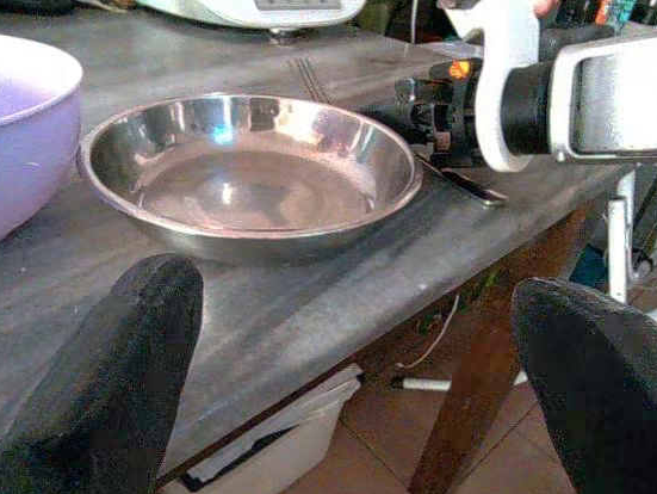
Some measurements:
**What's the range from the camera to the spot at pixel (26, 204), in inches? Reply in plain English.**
The camera is 7.2 inches from the spot at pixel (26, 204).

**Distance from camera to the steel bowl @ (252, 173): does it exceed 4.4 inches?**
Yes

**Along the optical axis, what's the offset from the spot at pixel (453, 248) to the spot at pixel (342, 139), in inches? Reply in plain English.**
Around 1.9 inches deeper.

